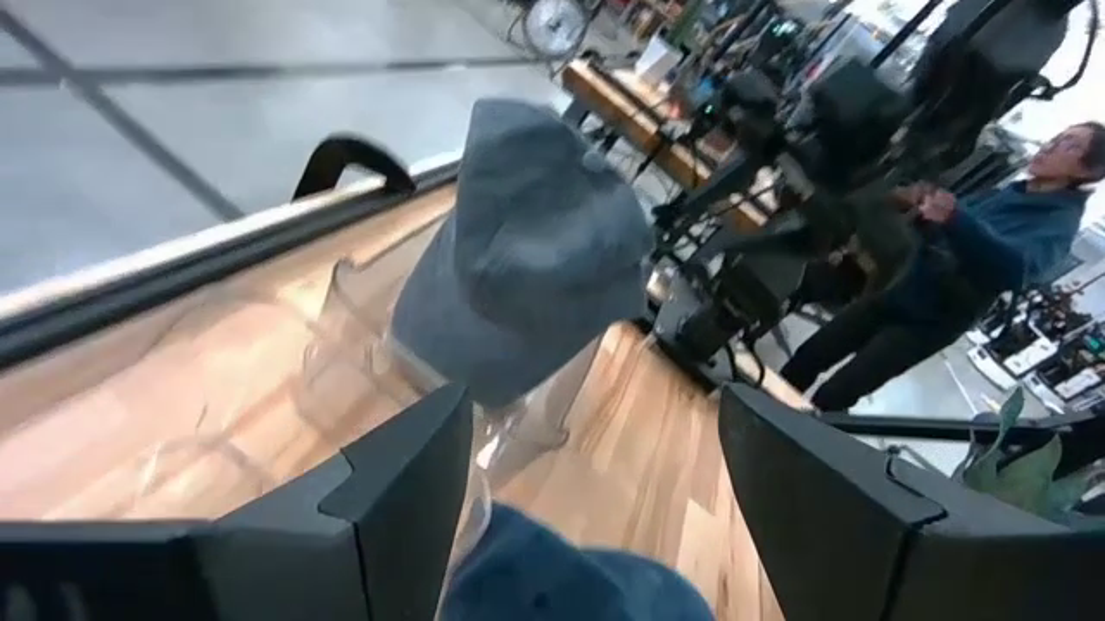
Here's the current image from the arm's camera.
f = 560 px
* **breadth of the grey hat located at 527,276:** 16.9 cm
